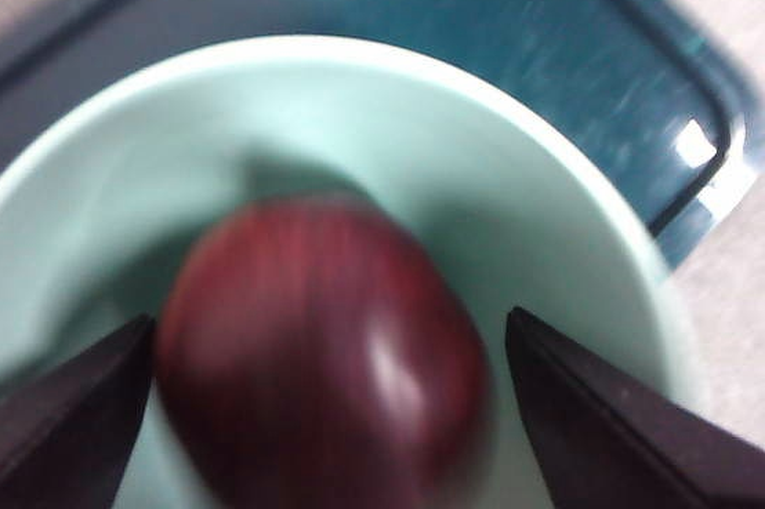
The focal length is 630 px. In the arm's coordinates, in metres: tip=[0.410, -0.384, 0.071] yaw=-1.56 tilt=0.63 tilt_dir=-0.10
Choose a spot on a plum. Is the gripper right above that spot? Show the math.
Plum: at (323, 359)
Where the gripper would land: (338, 329)
Gap right in the image ≈ -0.005 m
Gap up in the image ≈ -0.005 m
Image right, in the arm's axes = (cos(yaw), sin(yaw)) = (cos(-1.56), sin(-1.56)) = (0.011, -1.000)
Image up, in the arm's axes = (-sin(yaw), cos(yaw)) = (1.000, 0.011)
Move = gap right · image right + gap up · image up = -0.005 · (0.011, -1.000) + (-0.005) · (1.000, 0.011) = (-0.005, 0.005) m
Target = tip + move = (0.410, -0.384) + (-0.005, 0.005) = (0.405, -0.379) m
Distance to move = √((-0.005)² + 0.005²) = 0.007 m
Lined up (within 0.02 m)? 0.007 < 0.02, so yes
